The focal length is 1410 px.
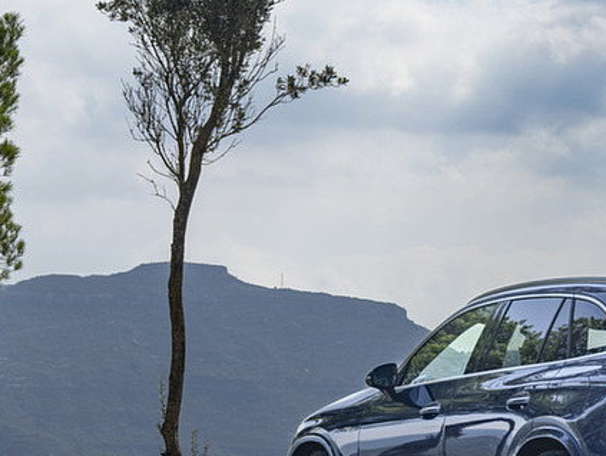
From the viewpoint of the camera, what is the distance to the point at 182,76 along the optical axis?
14.7 m

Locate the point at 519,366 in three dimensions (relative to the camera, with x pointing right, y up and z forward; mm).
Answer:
(1299, -834, 8443)

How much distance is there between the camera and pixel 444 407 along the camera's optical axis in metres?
8.93

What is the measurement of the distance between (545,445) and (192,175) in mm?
7154

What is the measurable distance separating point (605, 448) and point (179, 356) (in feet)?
23.8

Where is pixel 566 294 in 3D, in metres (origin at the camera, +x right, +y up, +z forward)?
(1.56, -0.40, 8.31)

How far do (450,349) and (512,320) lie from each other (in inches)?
27.0

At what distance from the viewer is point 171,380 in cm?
1410

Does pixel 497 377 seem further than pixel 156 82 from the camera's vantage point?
No

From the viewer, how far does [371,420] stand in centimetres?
967

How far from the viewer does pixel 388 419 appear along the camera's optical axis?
31.1 feet

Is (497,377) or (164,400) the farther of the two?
(164,400)

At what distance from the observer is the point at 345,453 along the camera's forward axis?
988 cm

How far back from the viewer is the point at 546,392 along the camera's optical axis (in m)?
7.97

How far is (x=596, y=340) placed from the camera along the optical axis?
7.80 metres

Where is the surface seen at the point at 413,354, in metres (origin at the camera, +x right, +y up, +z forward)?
(0.75, -0.86, 9.58)

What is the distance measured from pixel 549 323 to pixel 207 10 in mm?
7295

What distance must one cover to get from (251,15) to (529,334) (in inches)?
278

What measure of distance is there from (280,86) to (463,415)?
22.4ft

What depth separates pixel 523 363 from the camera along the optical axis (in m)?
8.43
